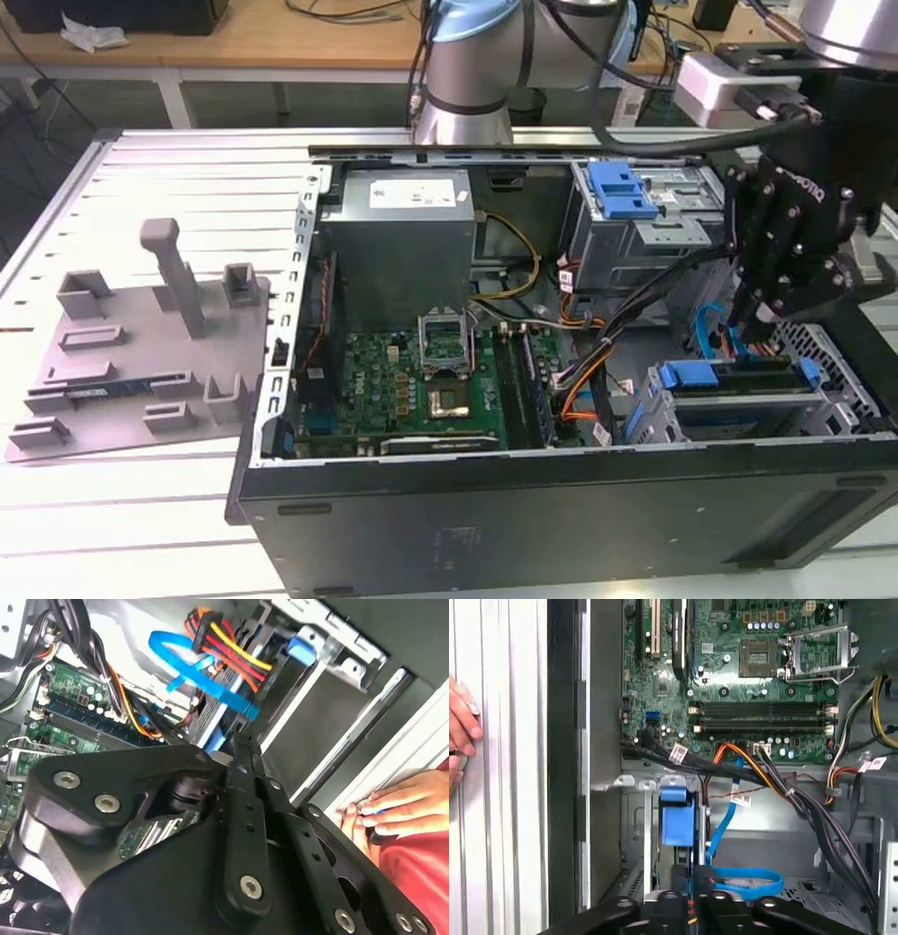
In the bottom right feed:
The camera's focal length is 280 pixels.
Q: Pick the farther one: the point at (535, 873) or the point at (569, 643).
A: I think the point at (535, 873).
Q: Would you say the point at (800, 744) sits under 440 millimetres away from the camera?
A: Yes.
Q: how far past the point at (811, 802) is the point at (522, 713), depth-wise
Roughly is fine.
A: Roughly 115 millimetres.
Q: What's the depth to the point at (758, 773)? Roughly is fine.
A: Approximately 271 millimetres.
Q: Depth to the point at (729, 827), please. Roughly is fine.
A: Around 347 millimetres.
